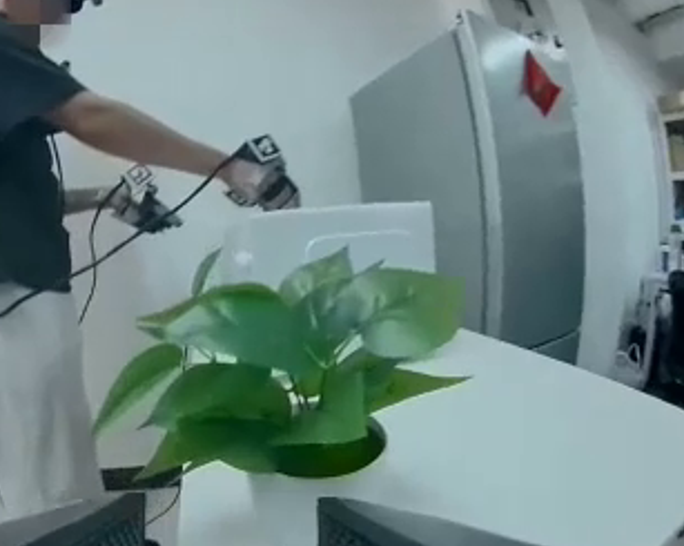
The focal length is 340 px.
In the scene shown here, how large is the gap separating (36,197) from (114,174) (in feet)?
1.824

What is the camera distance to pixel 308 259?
19.09 inches

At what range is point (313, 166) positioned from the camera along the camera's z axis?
1.255 m

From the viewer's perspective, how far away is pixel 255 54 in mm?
1181

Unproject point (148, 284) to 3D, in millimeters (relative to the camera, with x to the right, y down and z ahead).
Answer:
(-651, 19, 1028)

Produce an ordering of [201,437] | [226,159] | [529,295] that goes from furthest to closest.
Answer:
[529,295]
[226,159]
[201,437]

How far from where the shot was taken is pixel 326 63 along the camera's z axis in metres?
1.285

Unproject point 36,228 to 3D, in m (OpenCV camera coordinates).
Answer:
(-0.556, -0.115, 0.474)

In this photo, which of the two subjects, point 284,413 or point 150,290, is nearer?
point 284,413

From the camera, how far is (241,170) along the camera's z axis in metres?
0.679

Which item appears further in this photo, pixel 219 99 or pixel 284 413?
pixel 219 99

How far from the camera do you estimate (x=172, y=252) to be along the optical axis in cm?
106.3

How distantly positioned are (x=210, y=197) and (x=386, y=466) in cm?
106.3

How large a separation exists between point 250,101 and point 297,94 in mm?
177

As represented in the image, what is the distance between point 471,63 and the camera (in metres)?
0.811

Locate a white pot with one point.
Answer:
[288,502]

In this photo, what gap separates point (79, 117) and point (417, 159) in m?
0.854

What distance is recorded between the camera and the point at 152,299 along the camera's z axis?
1.032 m
